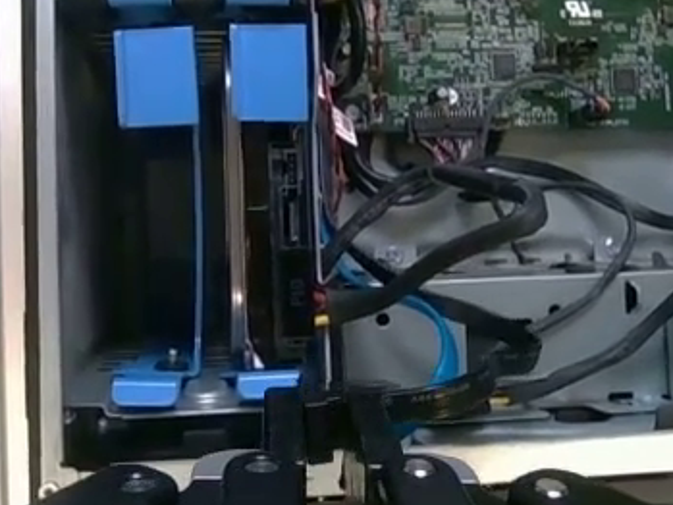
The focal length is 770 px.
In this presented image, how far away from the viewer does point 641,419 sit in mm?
256

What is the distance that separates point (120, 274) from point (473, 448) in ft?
0.559

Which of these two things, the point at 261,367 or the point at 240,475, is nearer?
the point at 240,475

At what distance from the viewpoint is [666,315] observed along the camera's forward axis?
0.266m

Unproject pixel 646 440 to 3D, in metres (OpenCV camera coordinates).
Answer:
(0.078, 0.047, 0.205)

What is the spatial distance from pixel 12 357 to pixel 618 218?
0.935 feet

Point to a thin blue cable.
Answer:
[450,353]

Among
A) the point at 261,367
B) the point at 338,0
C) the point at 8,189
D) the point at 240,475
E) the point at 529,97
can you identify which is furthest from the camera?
the point at 529,97

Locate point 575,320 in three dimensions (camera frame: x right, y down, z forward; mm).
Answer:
(82, 23, 277)

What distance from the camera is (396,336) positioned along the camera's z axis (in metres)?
0.263

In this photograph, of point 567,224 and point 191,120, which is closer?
point 191,120

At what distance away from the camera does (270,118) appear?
199 mm

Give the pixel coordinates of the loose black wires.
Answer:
(519, 222)

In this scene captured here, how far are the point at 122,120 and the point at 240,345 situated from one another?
2.62 inches

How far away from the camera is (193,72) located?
0.196 meters

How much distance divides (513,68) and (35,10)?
9.25 inches

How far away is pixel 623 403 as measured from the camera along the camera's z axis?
27.3cm

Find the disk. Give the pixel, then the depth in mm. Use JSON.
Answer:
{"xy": [284, 222], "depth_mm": 204}

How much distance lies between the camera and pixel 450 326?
234mm

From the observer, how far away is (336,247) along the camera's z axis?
8.71 inches
